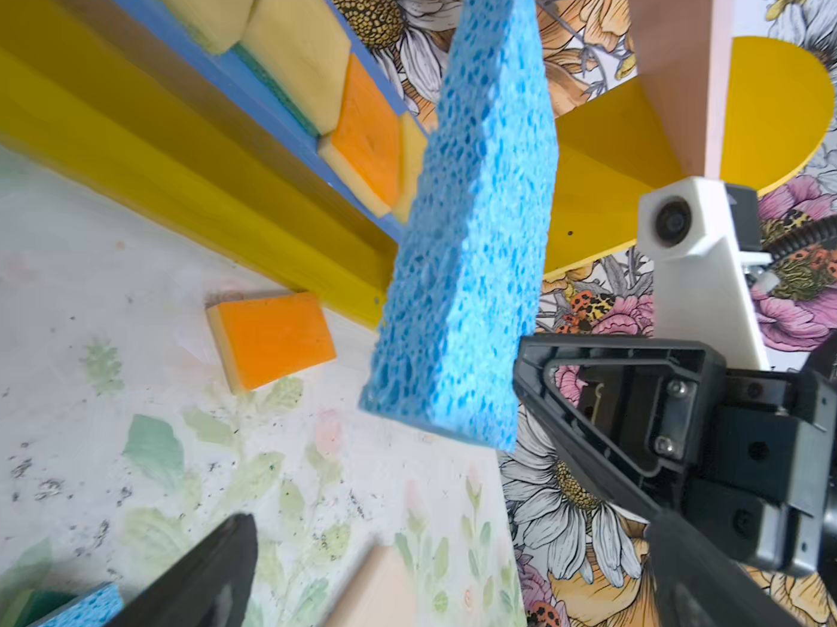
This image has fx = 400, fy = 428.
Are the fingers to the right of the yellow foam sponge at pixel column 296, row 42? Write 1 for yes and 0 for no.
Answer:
1
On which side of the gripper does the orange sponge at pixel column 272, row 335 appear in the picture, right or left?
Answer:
left
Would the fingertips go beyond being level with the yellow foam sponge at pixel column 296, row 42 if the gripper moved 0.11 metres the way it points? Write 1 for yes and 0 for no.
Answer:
0
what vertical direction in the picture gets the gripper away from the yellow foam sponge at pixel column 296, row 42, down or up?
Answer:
down
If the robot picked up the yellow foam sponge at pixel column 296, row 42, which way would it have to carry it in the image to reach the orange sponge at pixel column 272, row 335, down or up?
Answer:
down
